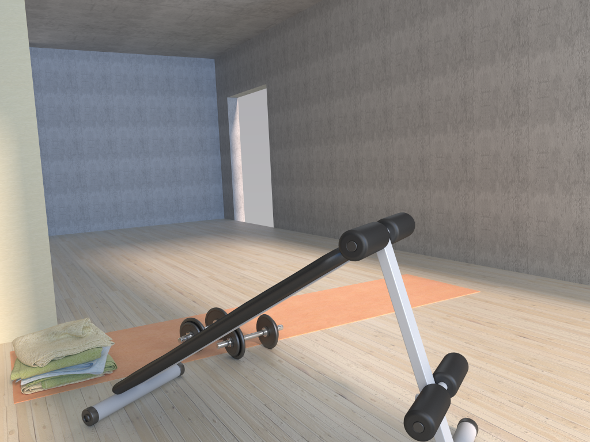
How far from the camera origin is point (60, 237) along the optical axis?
7.41 metres

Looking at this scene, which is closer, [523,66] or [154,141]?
[523,66]

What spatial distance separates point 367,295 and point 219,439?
6.28 feet

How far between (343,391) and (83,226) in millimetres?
6854

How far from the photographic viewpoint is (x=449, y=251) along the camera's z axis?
15.0 feet

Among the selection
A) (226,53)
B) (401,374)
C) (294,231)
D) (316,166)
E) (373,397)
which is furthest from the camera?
(226,53)

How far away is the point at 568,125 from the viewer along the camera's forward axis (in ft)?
11.5

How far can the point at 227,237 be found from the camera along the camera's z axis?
660cm

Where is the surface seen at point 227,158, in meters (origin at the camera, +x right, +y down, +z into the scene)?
(-1.16, -1.07, 8.73)

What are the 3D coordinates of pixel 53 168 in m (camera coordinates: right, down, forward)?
(-3.62, -0.78, 7.67)

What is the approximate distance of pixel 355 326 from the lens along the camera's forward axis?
9.39 ft

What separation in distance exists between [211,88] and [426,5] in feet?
16.5

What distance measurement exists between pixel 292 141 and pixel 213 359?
4.64 m

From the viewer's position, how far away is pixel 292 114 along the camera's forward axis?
6.70 meters

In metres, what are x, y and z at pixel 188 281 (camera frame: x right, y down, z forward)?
(-0.87, 0.50, 4.17)

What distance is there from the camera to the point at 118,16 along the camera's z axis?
6.14 meters

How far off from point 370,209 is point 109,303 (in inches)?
115

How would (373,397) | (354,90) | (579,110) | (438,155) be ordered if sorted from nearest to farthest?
1. (373,397)
2. (579,110)
3. (438,155)
4. (354,90)

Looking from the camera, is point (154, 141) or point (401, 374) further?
point (154, 141)

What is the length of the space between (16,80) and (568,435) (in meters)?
3.04

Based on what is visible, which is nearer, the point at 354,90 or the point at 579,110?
the point at 579,110

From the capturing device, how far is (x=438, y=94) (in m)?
4.49

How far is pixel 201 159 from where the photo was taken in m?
8.82
